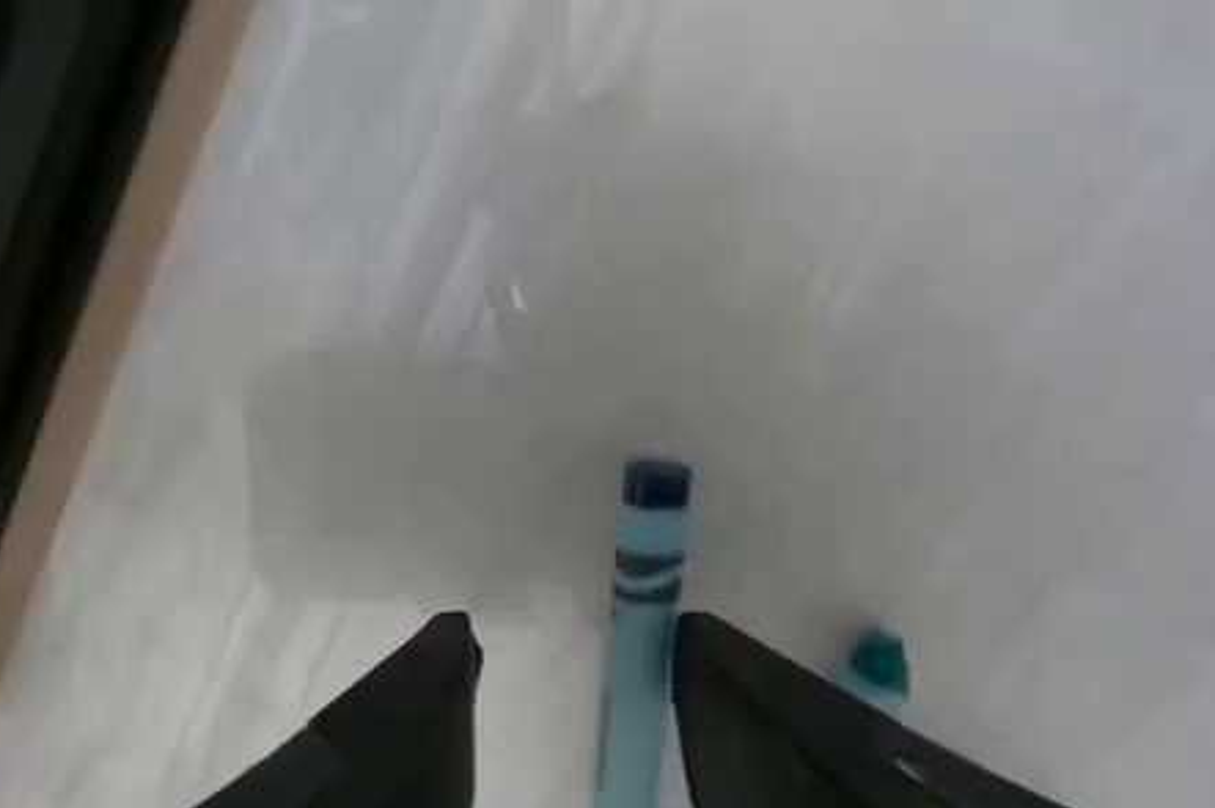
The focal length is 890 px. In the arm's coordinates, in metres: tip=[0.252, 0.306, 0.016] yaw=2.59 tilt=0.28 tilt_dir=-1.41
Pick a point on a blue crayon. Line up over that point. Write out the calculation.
Blue crayon: at (636, 721)
Going straight down, the gripper lands at: (583, 629)
Offset right in the picture ≈ 0.008 m
Offset up in the picture ≈ -0.011 m
Picture right, in the arm's axes = (cos(yaw), sin(yaw)) = (cos(2.59), sin(2.59)) = (-0.852, 0.524)
Picture up, in the arm's axes = (-sin(yaw), cos(yaw)) = (-0.524, -0.852)
Move = offset right * picture right + offset up * picture up = 0.008 * (-0.852, 0.524) + (-0.011) * (-0.524, -0.852) = (-0.001, 0.014) m
New position = tip + move = (0.252, 0.306) + (-0.001, 0.014) = (0.251, 0.320) m
Distance to move = sqrt((-0.001)^2 + 0.014^2) = 0.014 m
Already lined up (within 0.02 m)? 0.014 < 0.02, so yes
